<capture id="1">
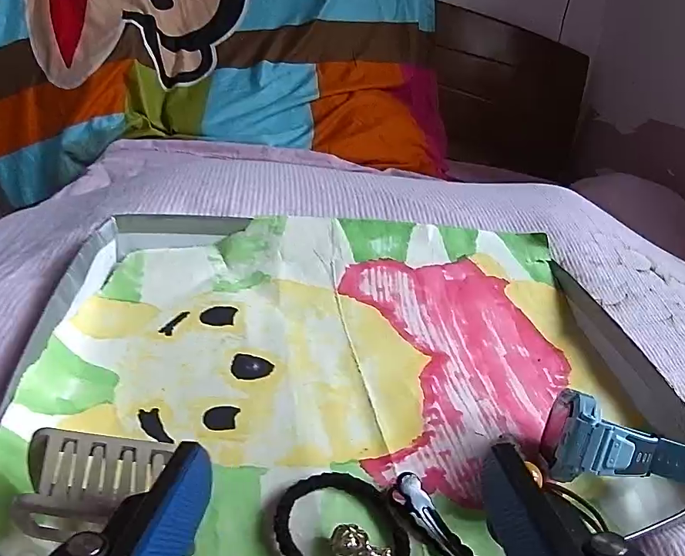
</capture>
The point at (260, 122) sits 1.113 meters from the camera.
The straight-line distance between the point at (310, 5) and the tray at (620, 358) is 1.275 meters.
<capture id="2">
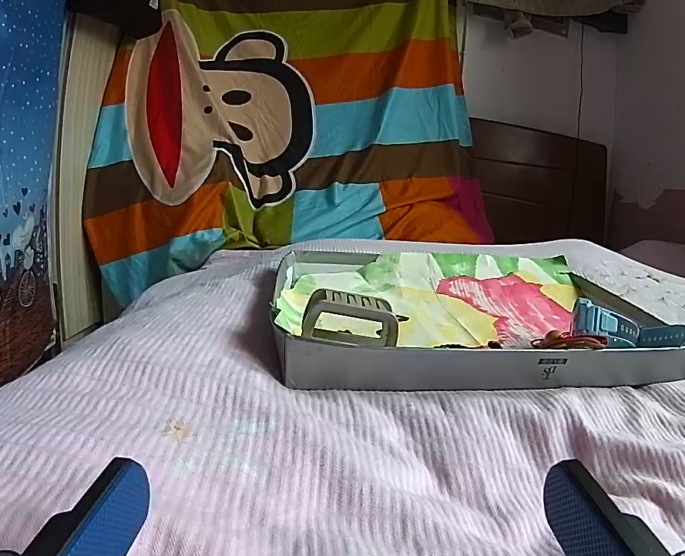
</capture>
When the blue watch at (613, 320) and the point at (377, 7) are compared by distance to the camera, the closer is the blue watch at (613, 320).
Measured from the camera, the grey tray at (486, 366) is 0.299 meters away.
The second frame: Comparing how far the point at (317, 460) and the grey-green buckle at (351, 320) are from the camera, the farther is the grey-green buckle at (351, 320).
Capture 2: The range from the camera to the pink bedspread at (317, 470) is 0.205 meters.
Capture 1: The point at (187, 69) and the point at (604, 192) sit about 1.128 meters from each other.
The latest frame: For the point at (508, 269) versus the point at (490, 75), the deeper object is the point at (490, 75).
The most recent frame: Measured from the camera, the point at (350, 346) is 0.287 meters away.
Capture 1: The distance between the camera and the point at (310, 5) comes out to 1.204 meters.
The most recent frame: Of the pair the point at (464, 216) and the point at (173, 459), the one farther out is the point at (464, 216).
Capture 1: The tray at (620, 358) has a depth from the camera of 0.289 meters.
